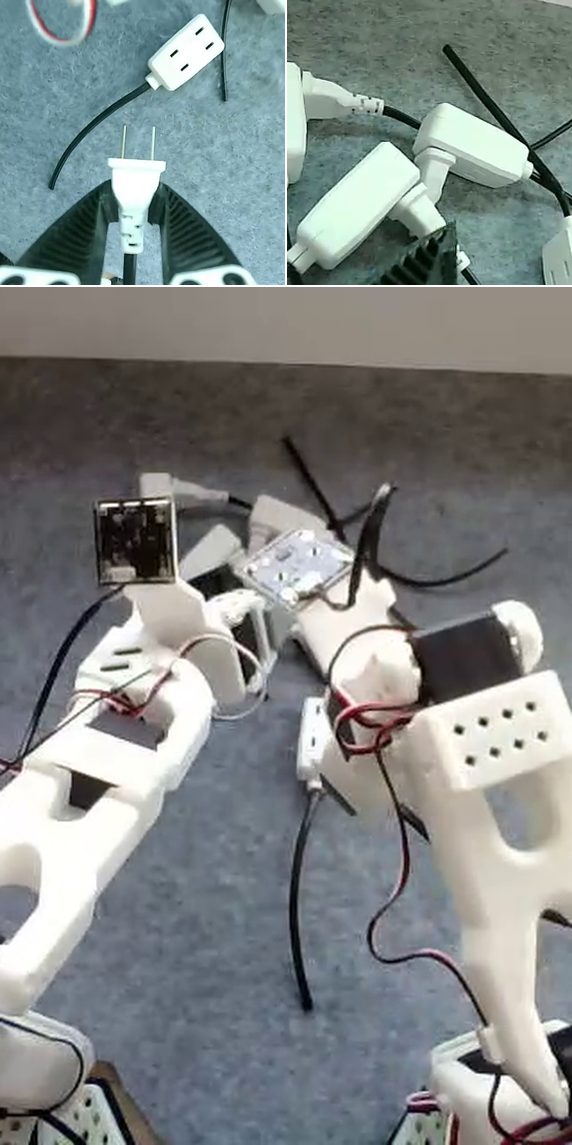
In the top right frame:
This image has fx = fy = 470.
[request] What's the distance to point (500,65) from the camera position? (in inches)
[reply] 13.5
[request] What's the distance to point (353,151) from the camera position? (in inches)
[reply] 10.4
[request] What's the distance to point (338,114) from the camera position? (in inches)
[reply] 10.5
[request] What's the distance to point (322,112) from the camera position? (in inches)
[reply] 10.3
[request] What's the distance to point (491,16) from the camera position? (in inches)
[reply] 15.2
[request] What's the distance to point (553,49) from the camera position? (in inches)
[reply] 14.7
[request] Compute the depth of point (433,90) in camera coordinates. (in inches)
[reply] 12.2
